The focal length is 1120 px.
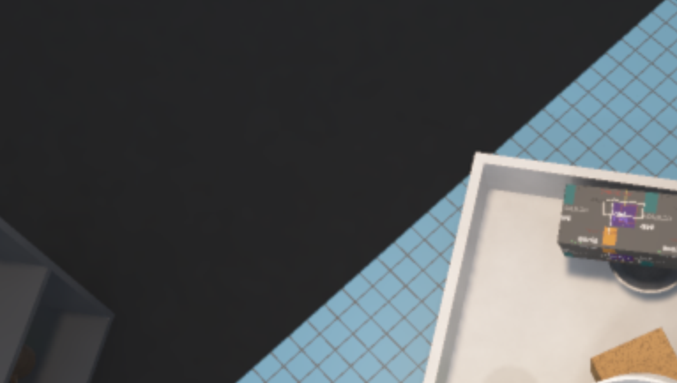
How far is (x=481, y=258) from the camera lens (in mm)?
1366

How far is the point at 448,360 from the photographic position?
4.263 ft

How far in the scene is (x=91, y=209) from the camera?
245.3cm

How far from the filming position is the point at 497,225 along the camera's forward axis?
138.0cm
